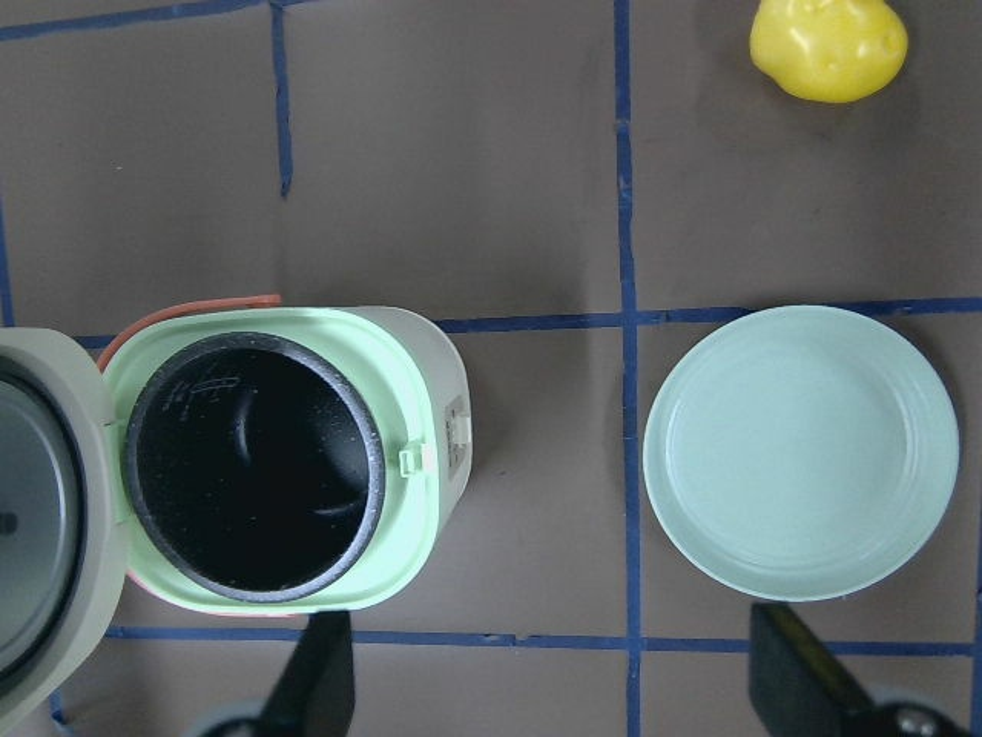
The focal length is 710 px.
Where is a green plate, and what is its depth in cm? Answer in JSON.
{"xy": [803, 430], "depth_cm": 48.3}
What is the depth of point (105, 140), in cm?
53.6
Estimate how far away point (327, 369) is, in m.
0.346
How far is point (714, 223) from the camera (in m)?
0.483
